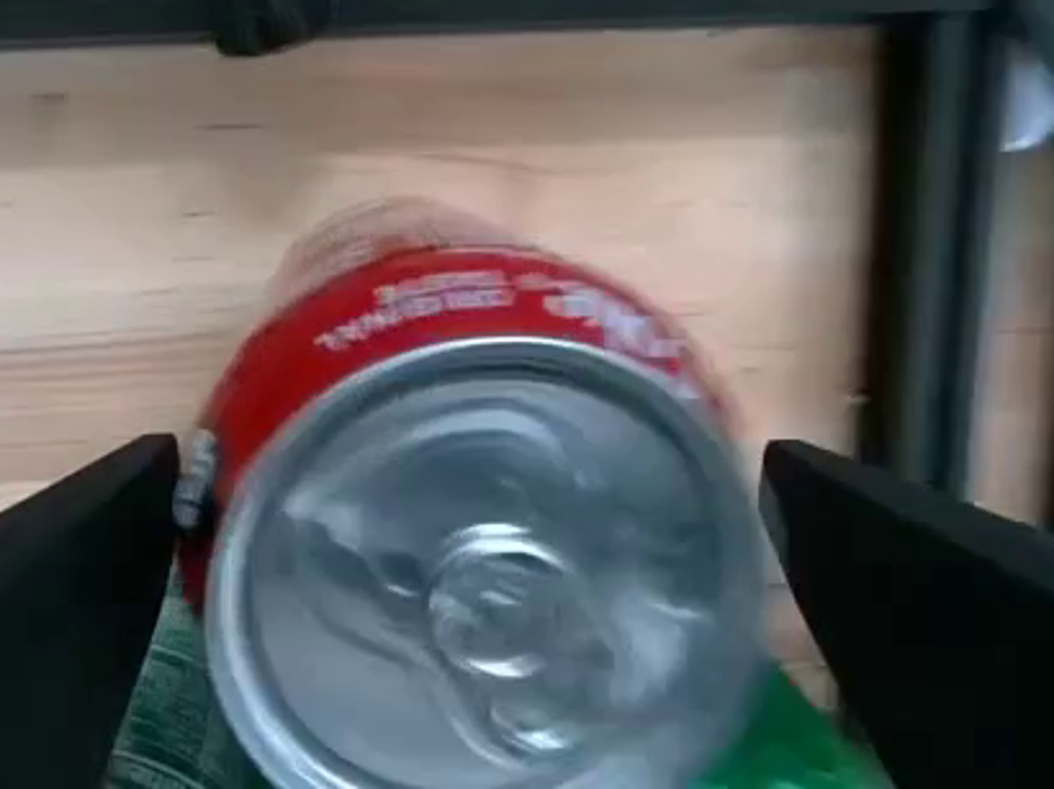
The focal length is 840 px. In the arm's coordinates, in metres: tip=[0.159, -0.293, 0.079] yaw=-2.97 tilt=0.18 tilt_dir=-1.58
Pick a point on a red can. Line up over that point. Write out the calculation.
Red can: at (461, 517)
Where the gripper would land: (494, 467)
Gap right in the picture ≈ -0.006 m
Gap up in the picture ≈ 0.002 m
Picture right, in the arm's axes = (cos(yaw), sin(yaw)) = (cos(-2.97), sin(-2.97)) = (-0.985, -0.171)
Picture up, in the arm's axes = (-sin(yaw), cos(yaw)) = (0.171, -0.985)
Move = gap right · picture right + gap up · picture up = -0.006 · (-0.985, -0.171) + 0.002 · (0.171, -0.985) = (0.006, -0.001) m
Target = tip + move = (0.159, -0.293) + (0.006, -0.001) = (0.165, -0.294) m
Distance to move = √(0.006² + (-0.001)²) = 0.006 m
Lined up before moving (within 0.02 m)? 0.006 < 0.02, so yes
